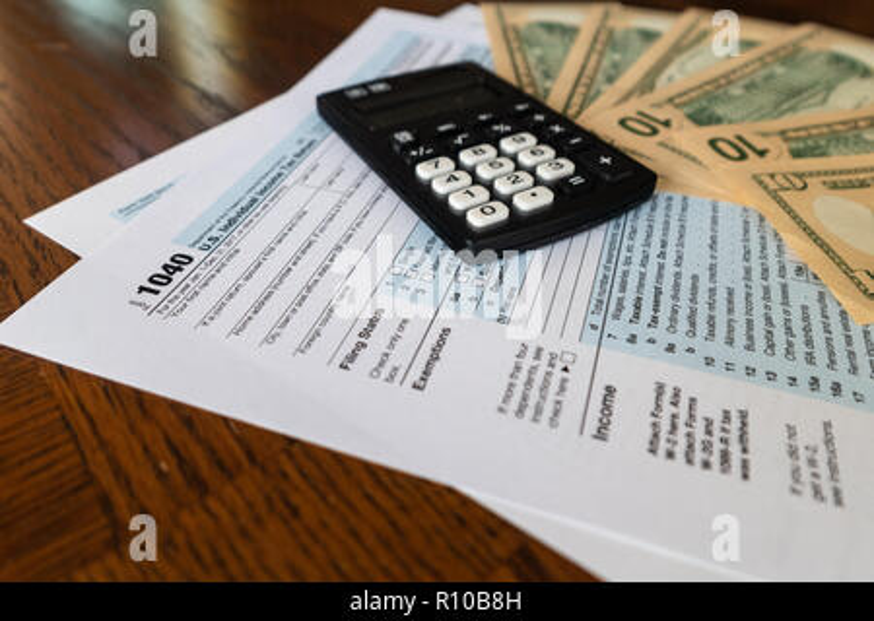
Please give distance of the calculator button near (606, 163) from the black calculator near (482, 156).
40 mm
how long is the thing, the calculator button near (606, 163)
17 mm
